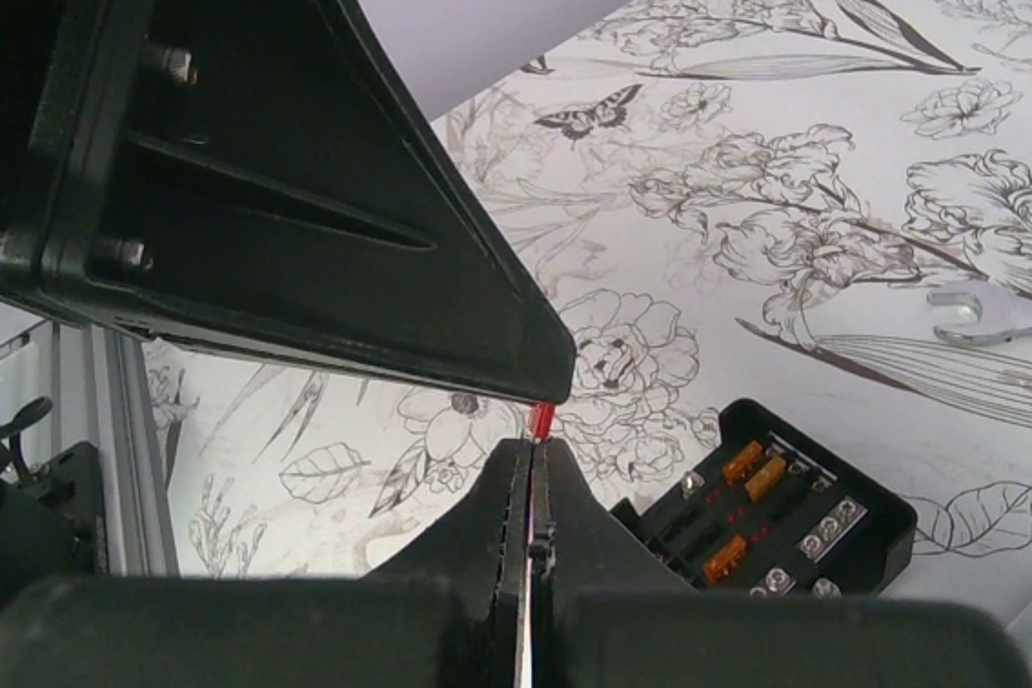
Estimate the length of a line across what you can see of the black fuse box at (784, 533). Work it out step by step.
True size ≈ 8.6 cm
Edge pixels: (690, 470), (873, 592)
Apparent size = √((873 − 690)² + (592 − 470)²) = 220 px
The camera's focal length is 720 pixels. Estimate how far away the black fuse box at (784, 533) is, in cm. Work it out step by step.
Distance from the camera = focal length × true size ÷ apparent size = 720 × 8.6 ÷ 220 = 28.1 cm
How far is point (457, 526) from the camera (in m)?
0.095
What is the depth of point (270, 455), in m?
0.437
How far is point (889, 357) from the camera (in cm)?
34.0
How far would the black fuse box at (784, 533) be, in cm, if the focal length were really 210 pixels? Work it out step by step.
Distance from the camera = focal length × true size ÷ apparent size = 210 × 8.6 ÷ 220 = 8.2 cm
